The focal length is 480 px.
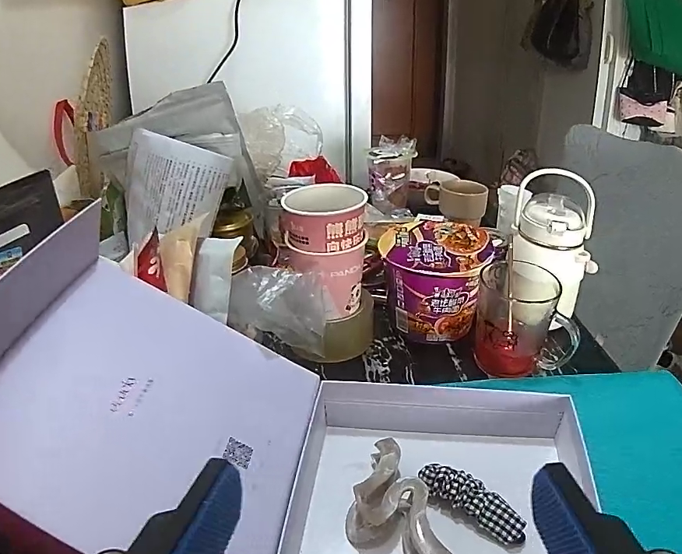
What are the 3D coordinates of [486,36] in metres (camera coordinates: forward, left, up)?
(2.884, -0.951, 1.687)

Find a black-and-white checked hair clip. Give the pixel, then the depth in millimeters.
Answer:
[474, 503], 313 millimeters

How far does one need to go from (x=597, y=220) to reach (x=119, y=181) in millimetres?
794

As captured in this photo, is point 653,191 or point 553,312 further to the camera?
point 653,191

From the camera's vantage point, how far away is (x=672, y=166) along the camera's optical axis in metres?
0.68

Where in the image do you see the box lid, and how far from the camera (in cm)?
(103, 402), 27.4 cm

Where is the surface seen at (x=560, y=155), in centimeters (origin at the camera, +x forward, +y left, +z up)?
(207.1, -102.9, 61.1)

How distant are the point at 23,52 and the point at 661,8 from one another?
1895 mm

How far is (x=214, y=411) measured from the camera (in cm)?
31.5

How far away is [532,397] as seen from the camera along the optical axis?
0.37 meters

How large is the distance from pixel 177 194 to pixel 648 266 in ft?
2.31

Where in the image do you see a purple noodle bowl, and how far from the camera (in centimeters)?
[434,291], 49.7 centimeters

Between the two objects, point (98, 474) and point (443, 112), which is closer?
point (98, 474)

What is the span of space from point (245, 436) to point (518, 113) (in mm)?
2813

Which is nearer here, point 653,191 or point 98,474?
point 98,474

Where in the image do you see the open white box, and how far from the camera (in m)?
[571,434], 0.346 m

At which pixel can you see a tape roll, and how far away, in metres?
(349, 341), 0.518 metres

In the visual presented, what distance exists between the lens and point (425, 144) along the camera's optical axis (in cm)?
387.7

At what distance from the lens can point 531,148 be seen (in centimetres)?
245.7

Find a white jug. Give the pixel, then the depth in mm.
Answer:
[552, 247], 499 mm

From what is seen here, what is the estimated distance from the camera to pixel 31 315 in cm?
28.3

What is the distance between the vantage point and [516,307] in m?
0.42

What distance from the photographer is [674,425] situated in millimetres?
375
